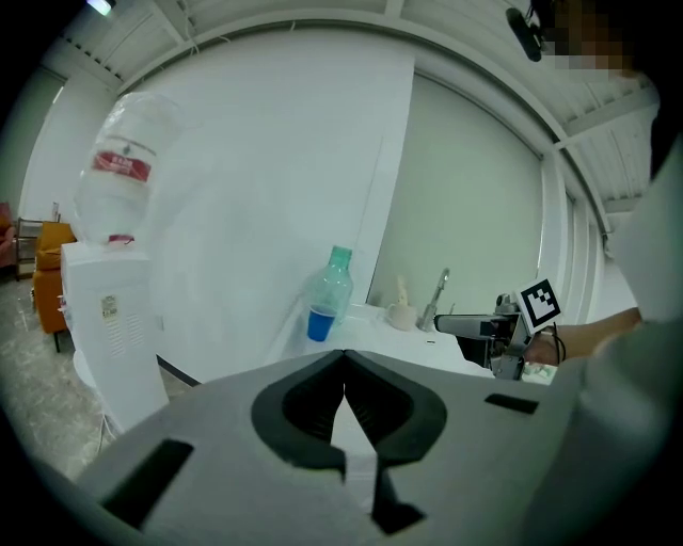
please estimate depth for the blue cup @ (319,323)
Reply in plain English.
It's 377 millimeters away.
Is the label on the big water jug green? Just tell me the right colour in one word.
Red
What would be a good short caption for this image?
Gripper's view of a sink counter
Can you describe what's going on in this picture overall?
A wide fisheye view looks past a dark gripper toward a white counter with a few items and a faucet on it, set against a pale wall. A water dispenser stands on the left with orange seating behind it. On the right, a person's arm reaches in beside a device bearing a black-and-white square marker.
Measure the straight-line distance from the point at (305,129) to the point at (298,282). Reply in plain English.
Best guess: 667 millimeters.
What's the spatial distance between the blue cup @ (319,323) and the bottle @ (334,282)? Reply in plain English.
Around 141 millimeters, point to point.
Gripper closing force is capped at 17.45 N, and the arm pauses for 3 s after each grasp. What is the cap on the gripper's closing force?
17.45 N
